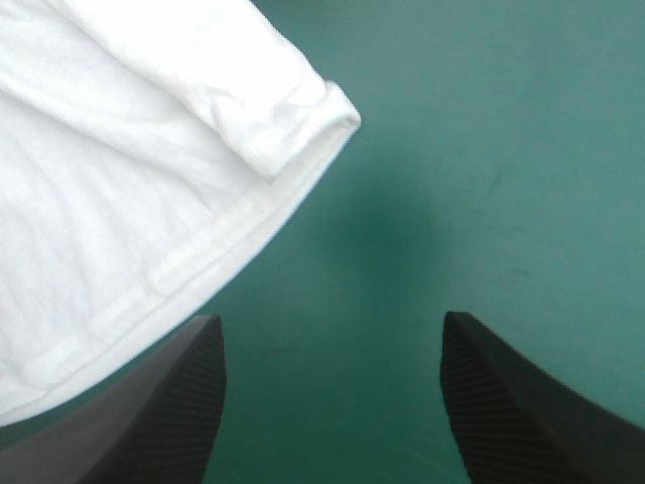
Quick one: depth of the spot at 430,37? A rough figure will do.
roughly 0.24 m
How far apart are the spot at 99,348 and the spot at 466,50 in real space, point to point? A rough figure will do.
roughly 0.24 m
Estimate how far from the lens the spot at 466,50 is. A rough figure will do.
roughly 0.24 m
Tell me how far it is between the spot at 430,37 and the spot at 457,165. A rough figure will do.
roughly 0.06 m
